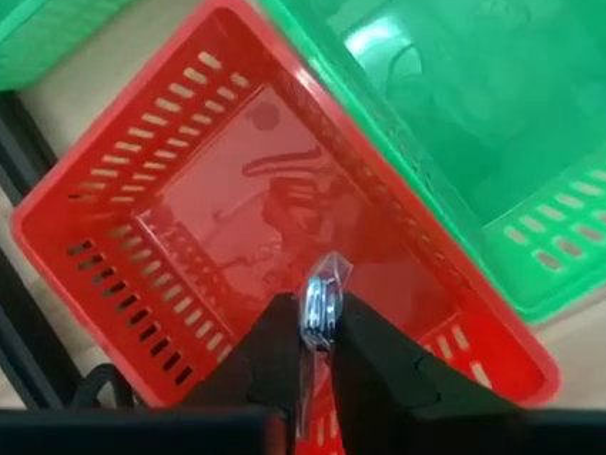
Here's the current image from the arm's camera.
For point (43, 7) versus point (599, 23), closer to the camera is point (43, 7).
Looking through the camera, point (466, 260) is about 13.4 cm away.
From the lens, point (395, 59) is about 18.3 cm away.
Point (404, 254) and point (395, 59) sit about 7.8 cm from each other.
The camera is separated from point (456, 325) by 18.7 cm.
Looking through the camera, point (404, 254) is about 19.3 cm away.
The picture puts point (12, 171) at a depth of 19.4 cm.
